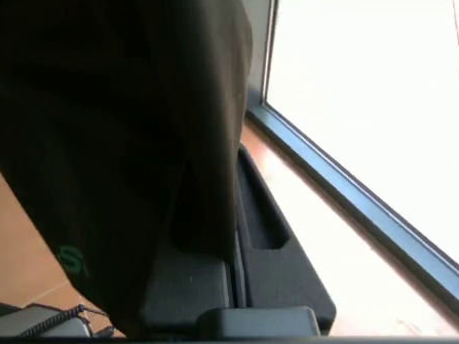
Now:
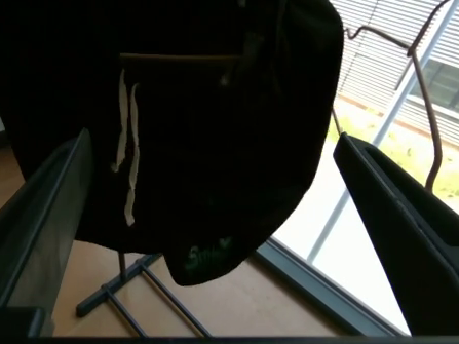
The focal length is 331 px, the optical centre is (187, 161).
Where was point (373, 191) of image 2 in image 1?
on the gripper
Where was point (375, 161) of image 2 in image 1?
on the gripper
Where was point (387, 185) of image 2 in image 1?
on the gripper
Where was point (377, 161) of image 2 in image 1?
on the gripper
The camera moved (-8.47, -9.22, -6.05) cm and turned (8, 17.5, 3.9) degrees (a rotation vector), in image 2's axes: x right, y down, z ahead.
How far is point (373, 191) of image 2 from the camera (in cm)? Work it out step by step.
Match in image 1: it moves with the camera, so can't triangulate
Depth ≈ 10.1 cm
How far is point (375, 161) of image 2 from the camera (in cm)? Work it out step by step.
Match in image 1: it moves with the camera, so can't triangulate
Depth ≈ 10.8 cm
